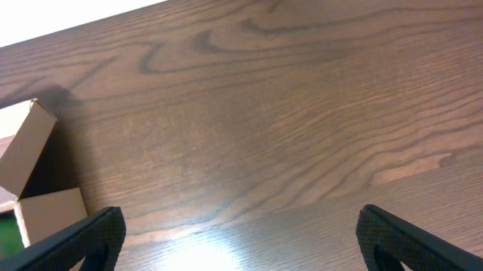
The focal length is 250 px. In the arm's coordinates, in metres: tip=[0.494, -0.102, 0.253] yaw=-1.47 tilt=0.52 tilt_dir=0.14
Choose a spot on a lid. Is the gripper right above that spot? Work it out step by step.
Lid: pixel (27, 121)
Spot straight below the gripper: (244, 175)
Offset right in the image ≈ -0.273 m
Offset up in the image ≈ 0.069 m
Image right, in the arm's axes = (cos(yaw), sin(yaw)) = (cos(-1.47), sin(-1.47)) = (0.101, -0.995)
Image up, in the arm's axes = (-sin(yaw), cos(yaw)) = (0.995, 0.101)
Move = offset right · image right + offset up · image up = -0.273 · (0.101, -0.995) + 0.069 · (0.995, 0.101) = (0.041, 0.279) m
New position = tip + move = (0.494, -0.102) + (0.041, 0.279) = (0.535, 0.177) m
Length of the move = √(0.041² + 0.279²) = 0.282 m
Lined up (within 0.02 m)? 0.282 ≥ 0.02, so no
